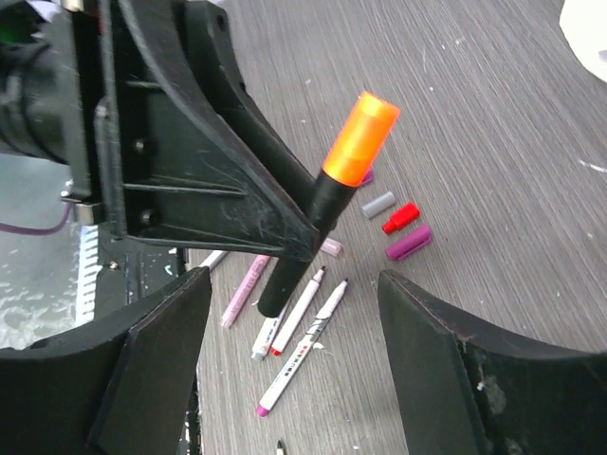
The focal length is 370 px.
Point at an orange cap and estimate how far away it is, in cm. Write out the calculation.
Location: (372, 118)
Opposite edges: (338, 181), (381, 100)
Size in the image = √((381 - 338)² + (181 - 100)²) = 92 px
Actual size ≈ 3.2 cm
Depth = focal length · actual size / size in the image = 370 · 3.2 / 92 = 12.9 cm
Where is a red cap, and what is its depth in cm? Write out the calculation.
Location: (403, 217)
Opposite edges: (384, 230), (417, 207)
Size in the image = √((417 - 384)² + (230 - 207)²) = 40 px
Actual size ≈ 3.4 cm
Depth = focal length · actual size / size in the image = 370 · 3.4 / 40 = 31.4 cm
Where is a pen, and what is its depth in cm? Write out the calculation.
Location: (270, 397)
Opposite edges: (259, 414), (346, 282)
Size in the image = √((346 - 259)² + (414 - 282)²) = 158 px
Actual size ≈ 12.9 cm
Depth = focal length · actual size / size in the image = 370 · 12.9 / 158 = 30.2 cm
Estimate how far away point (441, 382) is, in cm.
8.4
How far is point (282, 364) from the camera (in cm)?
31.6
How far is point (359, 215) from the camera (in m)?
0.347
